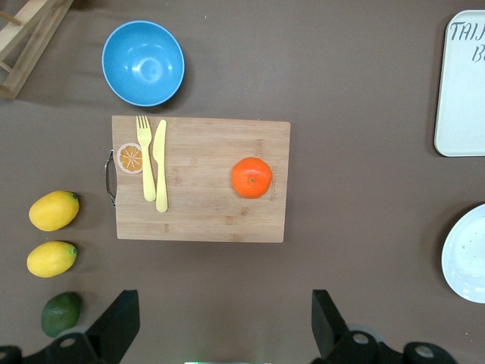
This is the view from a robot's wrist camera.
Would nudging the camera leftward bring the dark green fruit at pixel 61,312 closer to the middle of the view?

yes

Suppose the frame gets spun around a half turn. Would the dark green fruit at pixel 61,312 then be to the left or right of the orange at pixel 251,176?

right

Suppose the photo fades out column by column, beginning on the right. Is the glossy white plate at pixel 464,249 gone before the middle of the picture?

yes

